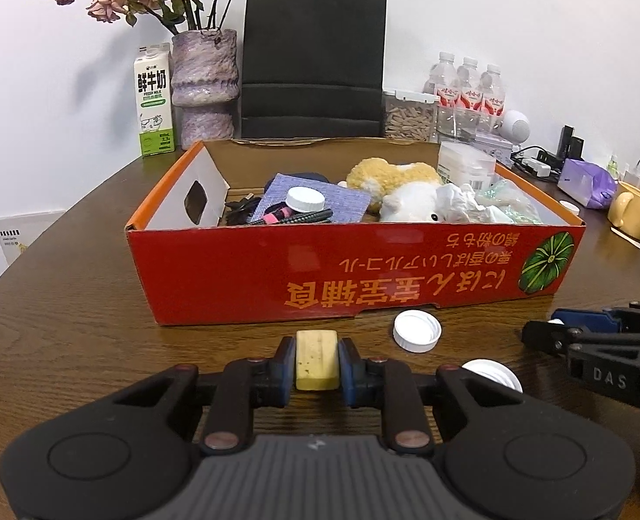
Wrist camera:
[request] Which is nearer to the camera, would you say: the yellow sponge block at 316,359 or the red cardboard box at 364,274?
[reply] The yellow sponge block
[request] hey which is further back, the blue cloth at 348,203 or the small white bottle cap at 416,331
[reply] The blue cloth
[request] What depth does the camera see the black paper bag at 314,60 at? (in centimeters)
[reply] Approx. 51.1 centimetres
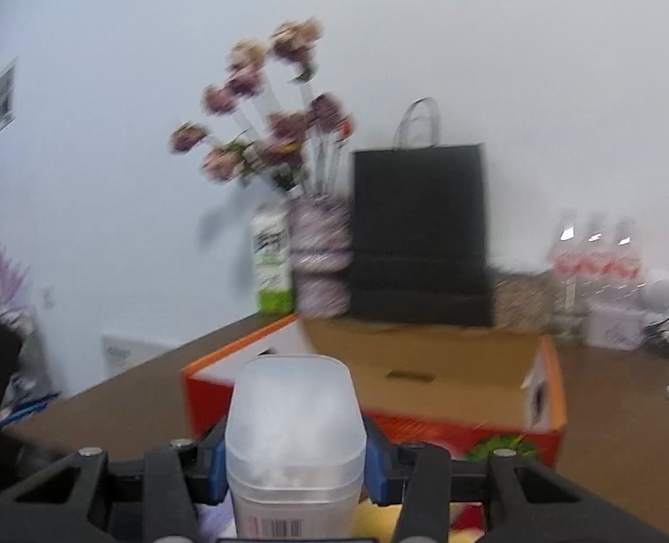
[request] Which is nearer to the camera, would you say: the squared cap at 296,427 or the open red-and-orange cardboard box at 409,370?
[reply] The squared cap
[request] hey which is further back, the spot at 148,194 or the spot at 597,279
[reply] The spot at 148,194
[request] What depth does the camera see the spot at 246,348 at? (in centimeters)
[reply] Approx. 47.4 centimetres
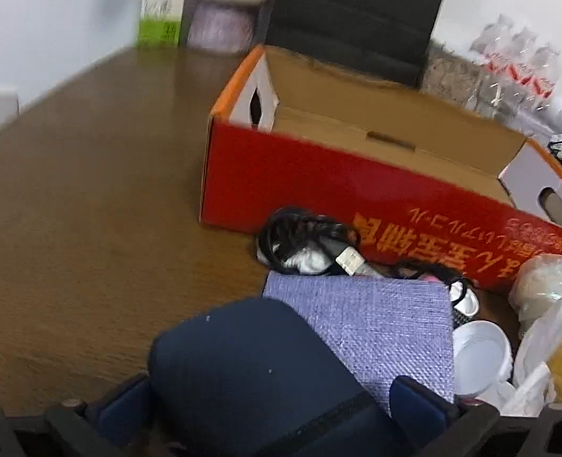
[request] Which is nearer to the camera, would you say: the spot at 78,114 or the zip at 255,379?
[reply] The zip at 255,379
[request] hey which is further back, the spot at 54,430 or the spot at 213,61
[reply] The spot at 213,61
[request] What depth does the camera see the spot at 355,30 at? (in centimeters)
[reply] Approx. 58.7 centimetres
